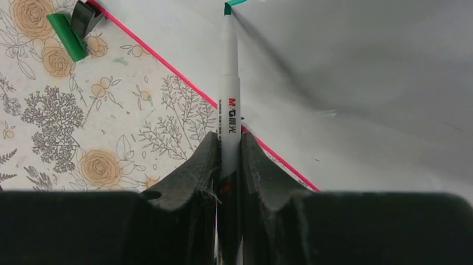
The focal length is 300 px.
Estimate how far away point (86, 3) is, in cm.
21.9
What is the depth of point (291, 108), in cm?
26.1
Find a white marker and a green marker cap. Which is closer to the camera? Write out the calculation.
White marker: pixel (228, 90), depth ≈ 13.3 cm
Green marker cap: pixel (66, 36), depth ≈ 24.7 cm
Comparison: 13.3 < 24.7
Closer: white marker
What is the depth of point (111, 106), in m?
0.27
